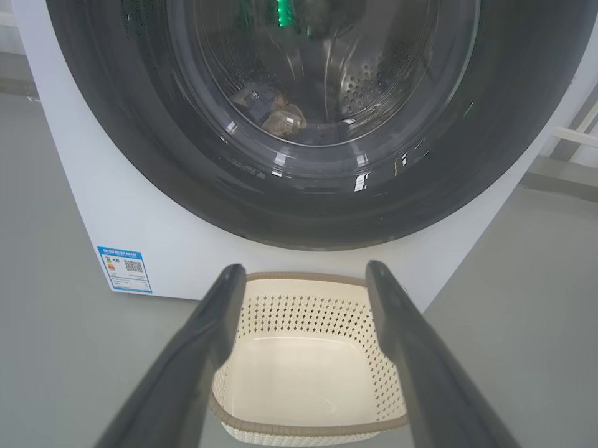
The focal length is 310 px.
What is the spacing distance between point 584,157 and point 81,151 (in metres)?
1.856

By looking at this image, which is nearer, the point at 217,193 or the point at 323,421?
the point at 217,193

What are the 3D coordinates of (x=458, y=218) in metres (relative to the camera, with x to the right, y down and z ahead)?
(0.221, -0.007, 0.412)

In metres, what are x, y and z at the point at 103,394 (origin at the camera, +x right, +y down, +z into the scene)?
(-0.266, 0.234, 0.422)

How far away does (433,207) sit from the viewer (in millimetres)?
346

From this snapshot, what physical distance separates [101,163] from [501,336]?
737mm

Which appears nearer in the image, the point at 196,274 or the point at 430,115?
the point at 430,115

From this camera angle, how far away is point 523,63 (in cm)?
25.2

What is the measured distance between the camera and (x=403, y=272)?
48.5cm

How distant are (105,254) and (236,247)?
0.198m

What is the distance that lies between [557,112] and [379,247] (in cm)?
26.8

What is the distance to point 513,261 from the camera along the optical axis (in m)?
0.780

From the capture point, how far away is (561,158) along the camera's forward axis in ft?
4.334

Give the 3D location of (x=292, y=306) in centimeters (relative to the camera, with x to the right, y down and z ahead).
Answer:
(-1.0, 13.4, 49.8)

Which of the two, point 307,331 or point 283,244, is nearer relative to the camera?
point 283,244

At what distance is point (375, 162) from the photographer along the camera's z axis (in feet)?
1.190

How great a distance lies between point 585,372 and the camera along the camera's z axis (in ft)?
1.796

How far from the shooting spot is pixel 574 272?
78.5cm

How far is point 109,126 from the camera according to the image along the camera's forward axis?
0.299 meters

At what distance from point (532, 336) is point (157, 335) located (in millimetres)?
717

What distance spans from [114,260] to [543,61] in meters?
0.577
